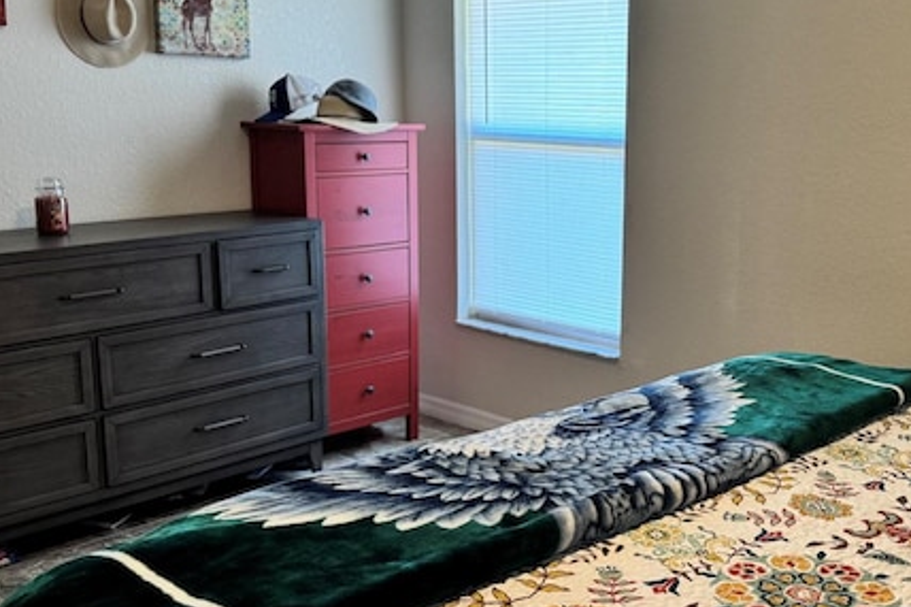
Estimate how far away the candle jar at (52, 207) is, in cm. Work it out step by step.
Opposite edges: (50, 176), (54, 237)
Physical size ≈ 17.1 cm
Size in the image = √((54 − 50)² + (237 − 176)²) = 61 px
Focal length ≈ 1020 px
Distance from the camera = focal length × physical size ÷ size in the image = 1020 × 17.1 ÷ 61 = 285.9 cm
